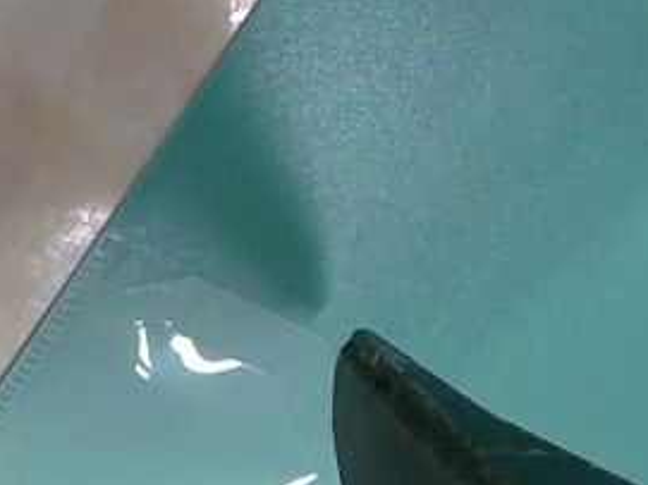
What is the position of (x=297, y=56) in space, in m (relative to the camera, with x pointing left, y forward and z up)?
(0.004, 0.140, 0.025)

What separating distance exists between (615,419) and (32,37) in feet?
0.427

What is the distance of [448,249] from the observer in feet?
0.549

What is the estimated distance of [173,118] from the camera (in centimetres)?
13.9

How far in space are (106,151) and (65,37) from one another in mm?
18

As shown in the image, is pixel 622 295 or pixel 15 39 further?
pixel 622 295

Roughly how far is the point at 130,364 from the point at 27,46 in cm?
5.6

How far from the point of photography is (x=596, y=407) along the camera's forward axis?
19.9 cm

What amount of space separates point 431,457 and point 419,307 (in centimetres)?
6.6

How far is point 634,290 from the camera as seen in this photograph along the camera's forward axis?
0.609 ft

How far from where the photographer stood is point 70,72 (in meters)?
0.130

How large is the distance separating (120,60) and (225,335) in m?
0.050

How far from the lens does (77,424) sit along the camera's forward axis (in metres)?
0.162

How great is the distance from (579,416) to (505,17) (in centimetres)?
8.3

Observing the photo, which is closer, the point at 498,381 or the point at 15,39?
the point at 15,39

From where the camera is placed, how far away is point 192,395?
0.546 ft

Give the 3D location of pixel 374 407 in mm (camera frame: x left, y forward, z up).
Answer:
(-5, 128, -20)

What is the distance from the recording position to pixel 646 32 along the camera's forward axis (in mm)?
157

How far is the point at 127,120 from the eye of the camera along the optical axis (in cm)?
13.6

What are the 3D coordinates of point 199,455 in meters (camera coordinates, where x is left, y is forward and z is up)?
(0.021, 0.174, -0.036)
